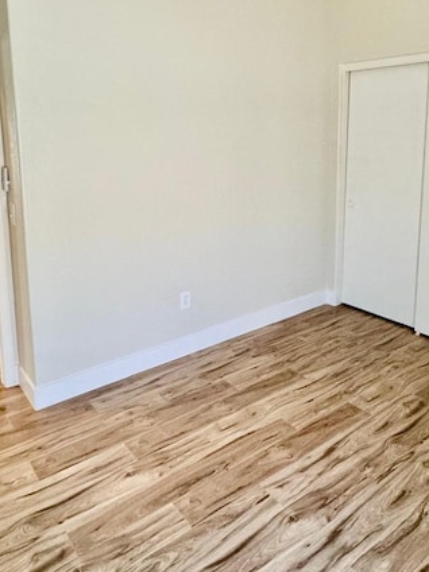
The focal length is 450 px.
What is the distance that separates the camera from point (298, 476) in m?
2.35

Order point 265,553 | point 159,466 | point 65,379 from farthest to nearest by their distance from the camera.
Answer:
point 65,379
point 159,466
point 265,553

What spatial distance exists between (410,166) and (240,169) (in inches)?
50.7

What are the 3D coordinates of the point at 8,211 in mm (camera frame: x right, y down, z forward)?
(-1238, -473, 2650)

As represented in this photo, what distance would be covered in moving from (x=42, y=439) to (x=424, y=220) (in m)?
2.89

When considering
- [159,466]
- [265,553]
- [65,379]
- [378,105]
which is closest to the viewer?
[265,553]

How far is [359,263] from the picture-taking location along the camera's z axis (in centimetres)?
395

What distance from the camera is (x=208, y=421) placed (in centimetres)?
272

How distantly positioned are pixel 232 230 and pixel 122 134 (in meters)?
1.14

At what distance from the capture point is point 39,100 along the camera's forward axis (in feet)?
7.53

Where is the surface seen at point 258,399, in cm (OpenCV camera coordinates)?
(26, 63, 290)

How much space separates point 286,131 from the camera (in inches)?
136

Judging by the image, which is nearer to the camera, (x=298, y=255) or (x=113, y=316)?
(x=113, y=316)

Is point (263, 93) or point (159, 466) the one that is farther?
point (263, 93)

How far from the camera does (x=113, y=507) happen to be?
7.19ft

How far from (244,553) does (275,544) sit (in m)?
0.13

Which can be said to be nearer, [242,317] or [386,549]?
[386,549]

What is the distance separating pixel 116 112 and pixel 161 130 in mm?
327

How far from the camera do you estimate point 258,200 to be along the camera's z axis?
345 cm

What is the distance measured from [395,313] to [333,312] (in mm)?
514

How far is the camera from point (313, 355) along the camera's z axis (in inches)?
133

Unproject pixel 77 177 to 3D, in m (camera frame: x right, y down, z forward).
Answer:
(-0.80, -0.65, 2.55)

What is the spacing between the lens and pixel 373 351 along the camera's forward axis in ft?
11.3
